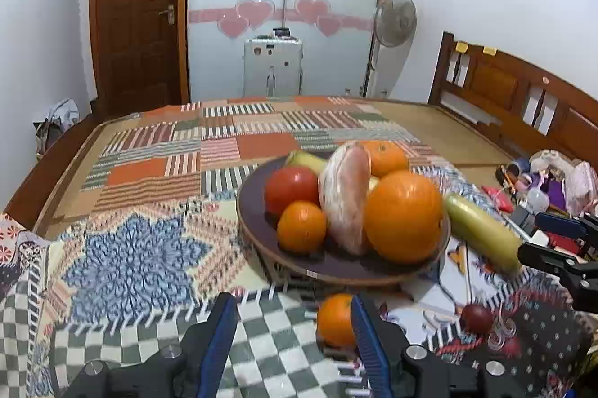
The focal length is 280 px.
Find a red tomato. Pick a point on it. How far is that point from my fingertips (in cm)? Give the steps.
Where the fingertips would meet: pixel (295, 301), depth ≈ 13.1 cm
Red tomato: pixel (290, 183), depth ≈ 21.3 cm
Ahead = object depth - fingertip depth = 21.3 - 13.1 = 8.2 cm
Right of the fingertips ≈ -0.3 cm
Down from the fingertips ≈ -7.0 cm
Total distance = √(ahead² + right² + down²) = √(8.2² + (-0.3)² + (-7.0)²) = 10.8 cm
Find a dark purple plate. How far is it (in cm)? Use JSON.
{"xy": [333, 266], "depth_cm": 19.3}
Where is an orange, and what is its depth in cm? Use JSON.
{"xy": [403, 210], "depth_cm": 16.6}
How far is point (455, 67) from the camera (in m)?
1.23
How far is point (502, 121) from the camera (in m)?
1.04
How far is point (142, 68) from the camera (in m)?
1.90
